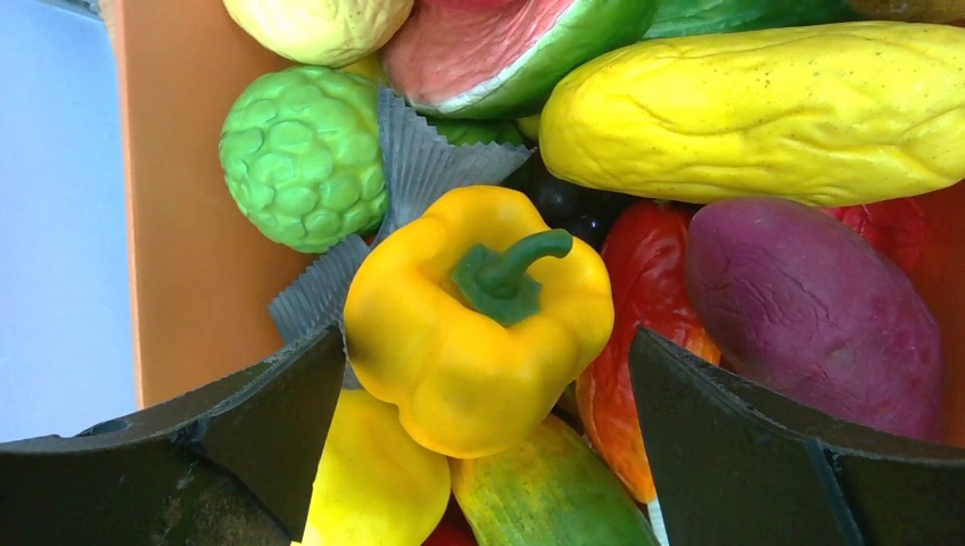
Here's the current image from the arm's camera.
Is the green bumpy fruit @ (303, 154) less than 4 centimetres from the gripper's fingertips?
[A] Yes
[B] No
B
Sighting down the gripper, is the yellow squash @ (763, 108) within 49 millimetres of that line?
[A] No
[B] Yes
A
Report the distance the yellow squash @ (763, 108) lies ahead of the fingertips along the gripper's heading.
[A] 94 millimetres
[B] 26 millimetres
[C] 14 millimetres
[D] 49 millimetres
B
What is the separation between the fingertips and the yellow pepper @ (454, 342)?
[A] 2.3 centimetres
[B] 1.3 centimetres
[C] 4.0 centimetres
A
